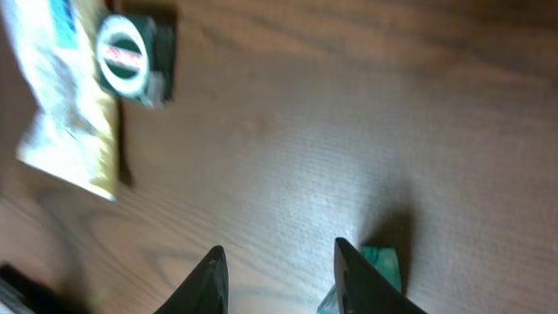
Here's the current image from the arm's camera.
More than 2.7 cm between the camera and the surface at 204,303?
Yep.
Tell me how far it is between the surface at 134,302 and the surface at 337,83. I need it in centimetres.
33 cm.
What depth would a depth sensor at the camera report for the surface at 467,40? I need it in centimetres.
15 cm.
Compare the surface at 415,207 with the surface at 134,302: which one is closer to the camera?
The surface at 415,207.
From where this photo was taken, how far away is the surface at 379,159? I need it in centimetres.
19 cm.
